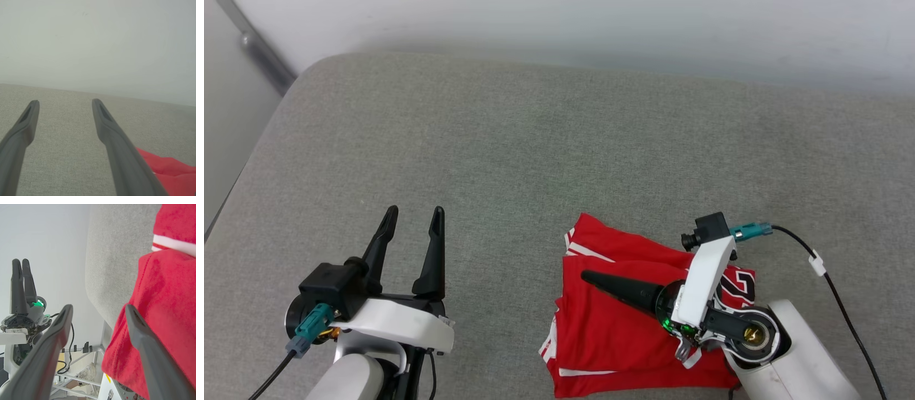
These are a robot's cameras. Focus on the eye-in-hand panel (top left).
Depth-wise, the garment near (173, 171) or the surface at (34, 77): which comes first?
The garment near (173, 171).
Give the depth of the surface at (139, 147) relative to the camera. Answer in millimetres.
309 mm.
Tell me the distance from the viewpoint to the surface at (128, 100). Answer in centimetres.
49.9 cm.
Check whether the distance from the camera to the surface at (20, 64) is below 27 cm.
No.
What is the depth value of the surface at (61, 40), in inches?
21.4 in.
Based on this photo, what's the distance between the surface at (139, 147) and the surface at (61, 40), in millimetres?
485 mm.
